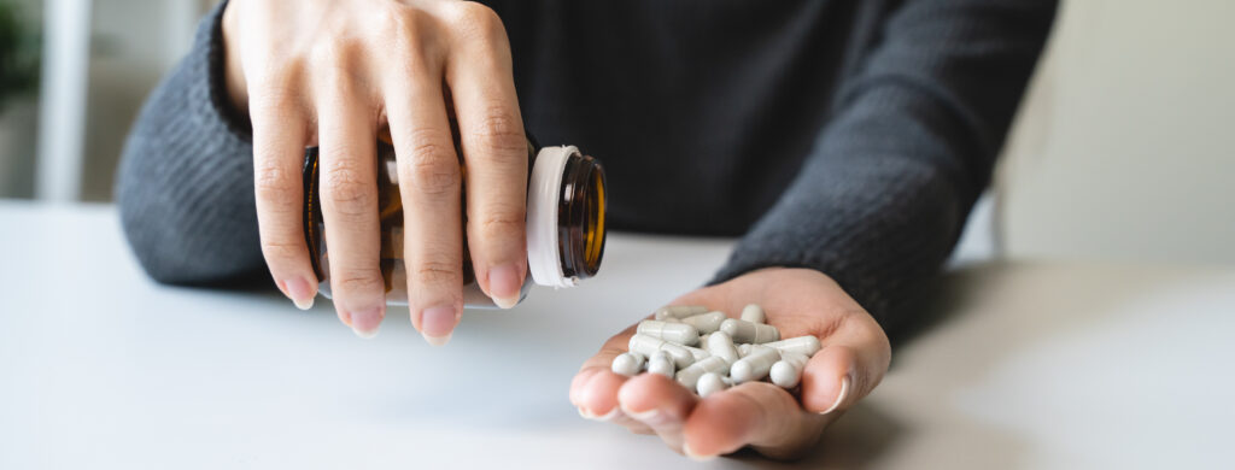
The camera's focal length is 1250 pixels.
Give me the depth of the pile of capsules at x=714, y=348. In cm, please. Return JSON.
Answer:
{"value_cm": 42.9}
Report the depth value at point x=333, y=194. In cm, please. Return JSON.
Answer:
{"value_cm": 39.7}
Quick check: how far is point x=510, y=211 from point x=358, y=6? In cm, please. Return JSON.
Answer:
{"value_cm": 9.6}
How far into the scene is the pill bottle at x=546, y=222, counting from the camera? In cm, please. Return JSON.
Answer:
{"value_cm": 40.9}
